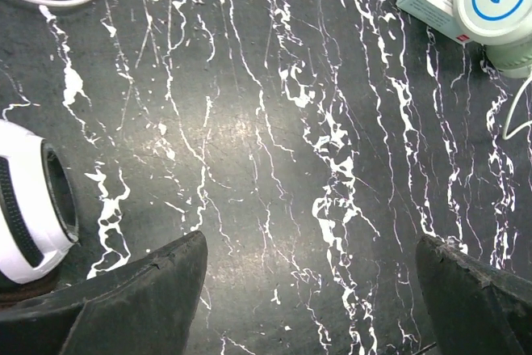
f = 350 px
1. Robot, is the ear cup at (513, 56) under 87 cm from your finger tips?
yes
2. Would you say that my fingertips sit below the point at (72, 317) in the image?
no
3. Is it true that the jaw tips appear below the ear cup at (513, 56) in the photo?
yes
